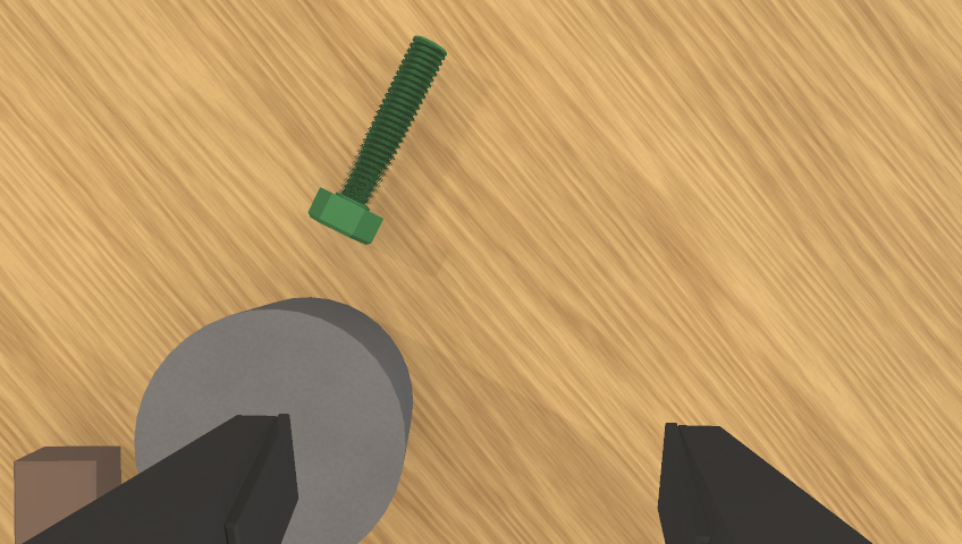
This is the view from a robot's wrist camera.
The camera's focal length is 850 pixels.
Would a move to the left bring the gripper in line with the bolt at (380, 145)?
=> yes
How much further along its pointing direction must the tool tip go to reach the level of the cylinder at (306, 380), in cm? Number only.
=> 7.2
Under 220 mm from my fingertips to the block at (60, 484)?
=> yes
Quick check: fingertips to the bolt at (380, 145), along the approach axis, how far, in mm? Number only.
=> 127
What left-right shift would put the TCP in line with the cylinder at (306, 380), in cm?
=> left by 3.9
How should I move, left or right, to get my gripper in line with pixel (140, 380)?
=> left
